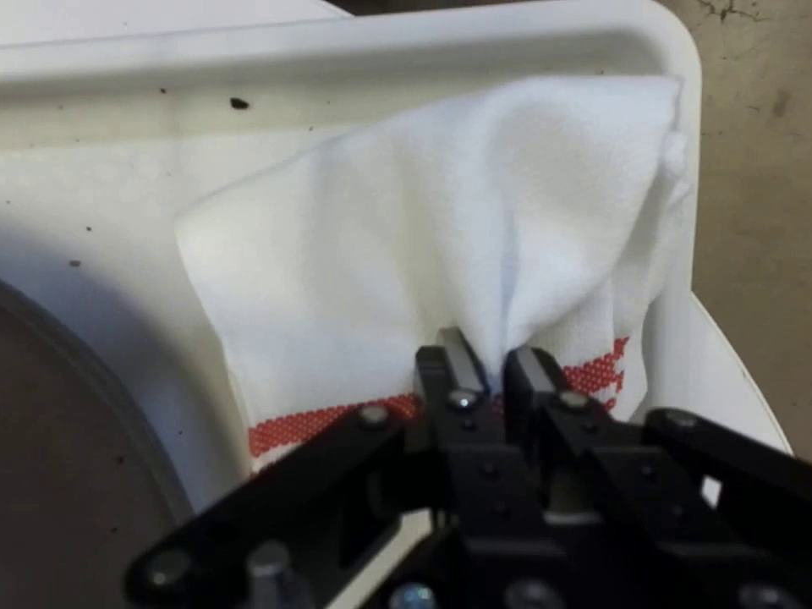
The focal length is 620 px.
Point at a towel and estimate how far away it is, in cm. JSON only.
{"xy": [338, 304], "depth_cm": 17.4}
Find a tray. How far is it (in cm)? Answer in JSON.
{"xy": [101, 156], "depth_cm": 24.3}
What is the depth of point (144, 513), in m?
0.268
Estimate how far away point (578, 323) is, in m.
0.165
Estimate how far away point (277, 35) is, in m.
0.210
